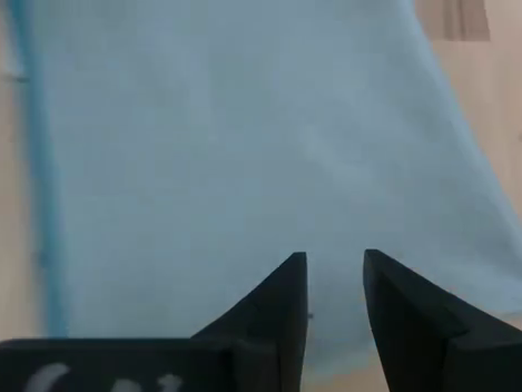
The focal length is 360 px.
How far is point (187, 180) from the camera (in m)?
0.143
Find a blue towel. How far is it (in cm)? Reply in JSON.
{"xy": [248, 131], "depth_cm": 15.0}
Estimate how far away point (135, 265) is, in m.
0.133
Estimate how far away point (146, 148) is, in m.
0.147
